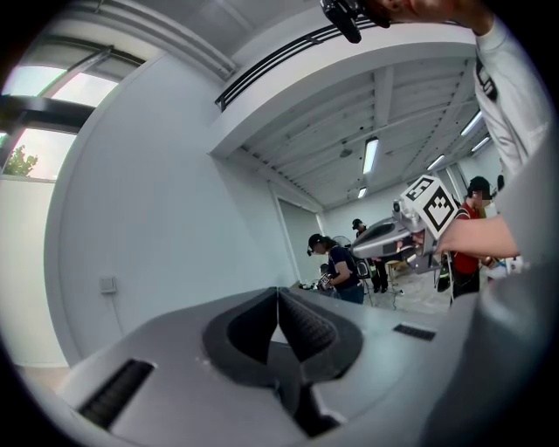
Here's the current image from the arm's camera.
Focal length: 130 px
Q: How far away does the spot at pixel (226, 164) sit from the point where this was shot in m? Leave out the unit.
A: 1.37
Q: How far away does the spot at pixel (343, 173) sit from the point where this was shot in m? Leave out the unit.
A: 2.89
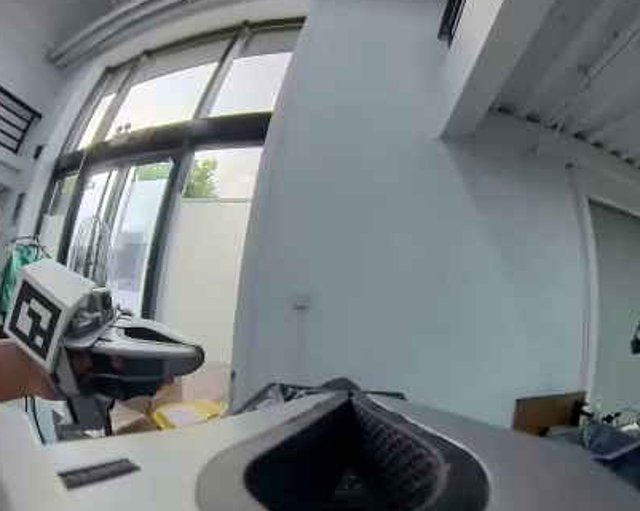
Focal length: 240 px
Q: How far away does the spot at pixel (449, 262) sit from the point where this was shot in m? Leave out the unit.
A: 1.22
Q: How far away does the spot at pixel (466, 173) sit from the point where this was shot in m? Leave out the unit.
A: 1.31
